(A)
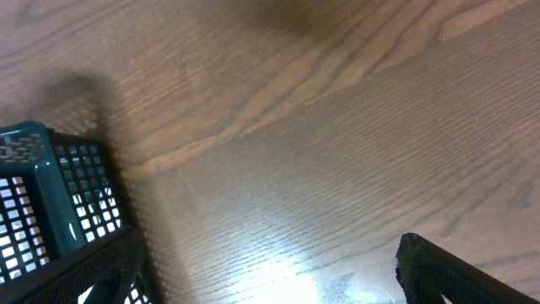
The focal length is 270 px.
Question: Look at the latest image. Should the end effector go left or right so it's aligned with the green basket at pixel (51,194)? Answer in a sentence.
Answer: With respect to the fingers, the green basket at pixel (51,194) is located on the left.

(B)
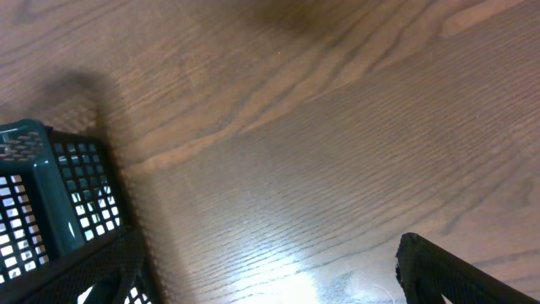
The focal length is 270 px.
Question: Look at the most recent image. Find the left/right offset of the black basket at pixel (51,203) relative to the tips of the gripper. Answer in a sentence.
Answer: The side offset from the fingertips to the black basket at pixel (51,203) works out to 25.7 cm to the left.

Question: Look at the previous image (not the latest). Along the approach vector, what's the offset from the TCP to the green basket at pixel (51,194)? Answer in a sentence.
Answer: The approach-axis offset between the TCP and the green basket at pixel (51,194) is 19.7 cm.

